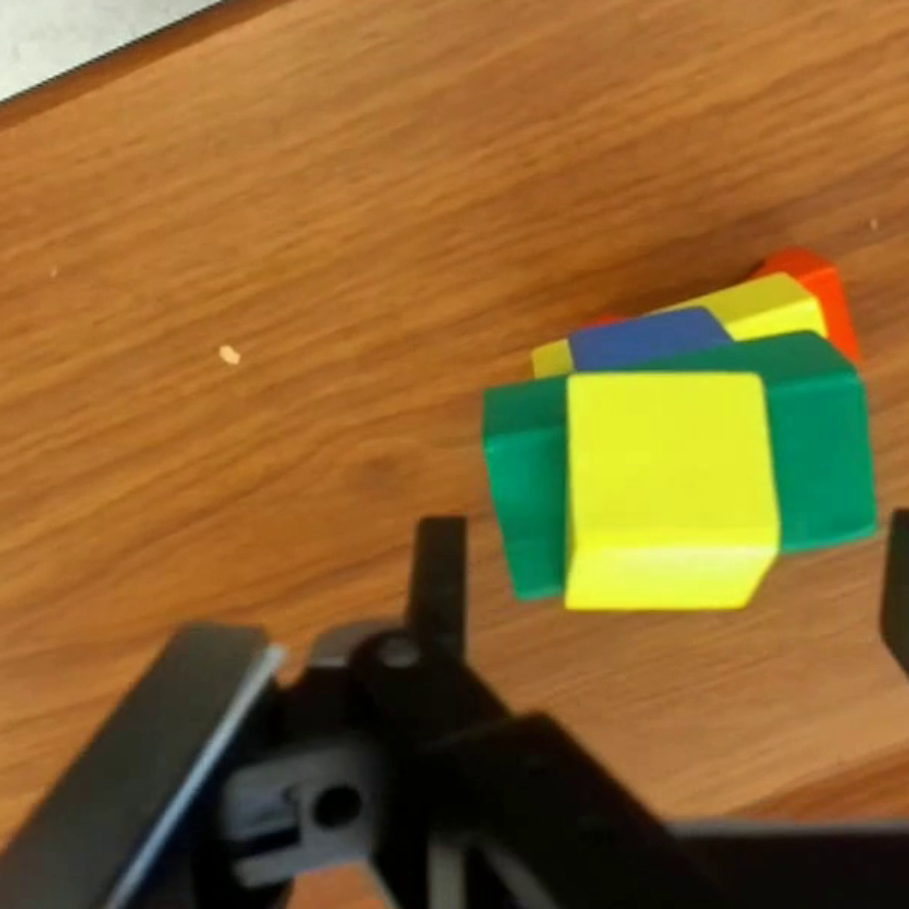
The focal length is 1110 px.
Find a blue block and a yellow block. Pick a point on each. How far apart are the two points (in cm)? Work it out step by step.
Blue block: pixel (662, 335), depth ≈ 21.1 cm
Yellow block: pixel (668, 453), depth ≈ 16.6 cm
Difference in the image plane ≈ 2.3 cm
Depth difference = 21.1 − 16.6 = 4.5 cm
Total distance = √(difference in the image plane² + depth difference²) = √(2.3² + 4.5²) = 5.1 cm
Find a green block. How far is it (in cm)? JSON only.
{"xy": [817, 400], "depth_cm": 17.0}
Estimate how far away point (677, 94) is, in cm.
26.6
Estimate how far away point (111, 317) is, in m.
0.285
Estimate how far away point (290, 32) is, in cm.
26.2
